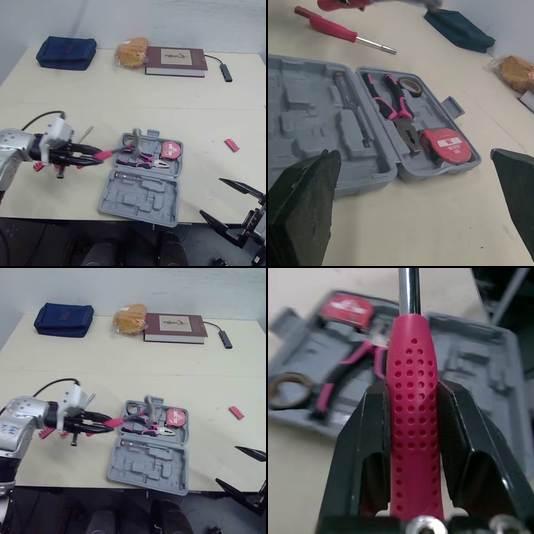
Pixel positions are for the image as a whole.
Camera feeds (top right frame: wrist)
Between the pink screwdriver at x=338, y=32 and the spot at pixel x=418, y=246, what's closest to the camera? The spot at pixel x=418, y=246
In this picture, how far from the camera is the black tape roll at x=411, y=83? 38.3cm
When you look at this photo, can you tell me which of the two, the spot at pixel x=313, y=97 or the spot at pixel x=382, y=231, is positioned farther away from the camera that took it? The spot at pixel x=313, y=97
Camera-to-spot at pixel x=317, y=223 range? 6.8cm
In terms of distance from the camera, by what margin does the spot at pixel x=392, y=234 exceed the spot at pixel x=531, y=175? 12.8cm
